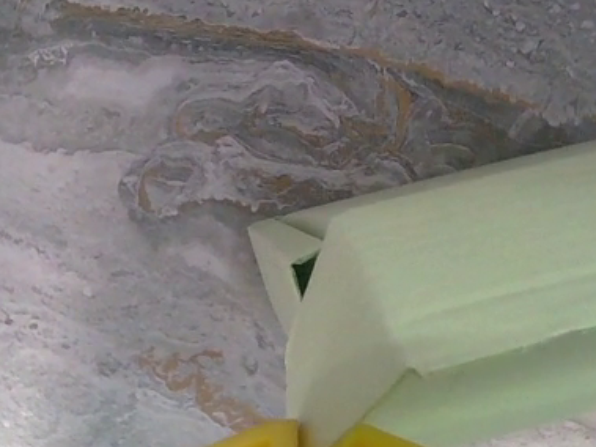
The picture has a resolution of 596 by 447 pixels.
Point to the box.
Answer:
(541, 268)

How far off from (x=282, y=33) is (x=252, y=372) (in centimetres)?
11.4

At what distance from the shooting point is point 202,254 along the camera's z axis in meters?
0.207

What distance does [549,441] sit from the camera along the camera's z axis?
0.221 m

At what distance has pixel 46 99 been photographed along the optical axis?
0.199 meters

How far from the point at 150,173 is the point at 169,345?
58 mm

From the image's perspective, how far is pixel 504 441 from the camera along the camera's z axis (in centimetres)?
22.0

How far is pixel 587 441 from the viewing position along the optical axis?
223 mm

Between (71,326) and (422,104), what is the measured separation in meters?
0.139

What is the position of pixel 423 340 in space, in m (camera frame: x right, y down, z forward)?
(0.015, 0.014, 0.074)

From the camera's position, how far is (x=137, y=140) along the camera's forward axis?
7.98 inches

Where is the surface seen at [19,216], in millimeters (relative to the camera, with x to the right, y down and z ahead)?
(-91, -2, 201)

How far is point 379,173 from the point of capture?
21.1 centimetres

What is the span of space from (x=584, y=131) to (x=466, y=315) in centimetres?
16.7

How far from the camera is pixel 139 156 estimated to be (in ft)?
0.666
